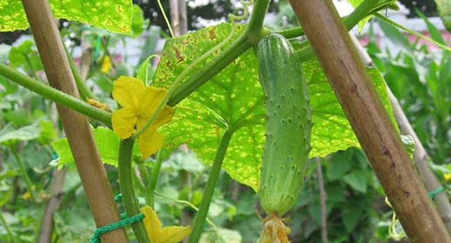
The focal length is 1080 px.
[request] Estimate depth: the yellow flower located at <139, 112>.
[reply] Approx. 706 mm
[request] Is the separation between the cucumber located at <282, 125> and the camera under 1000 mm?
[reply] Yes
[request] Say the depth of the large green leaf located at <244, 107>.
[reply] Approx. 854 mm
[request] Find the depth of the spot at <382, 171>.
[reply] Approx. 554 mm
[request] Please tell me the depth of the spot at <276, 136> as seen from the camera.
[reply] Approx. 644 mm
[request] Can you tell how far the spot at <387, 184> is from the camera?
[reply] Approx. 554 mm
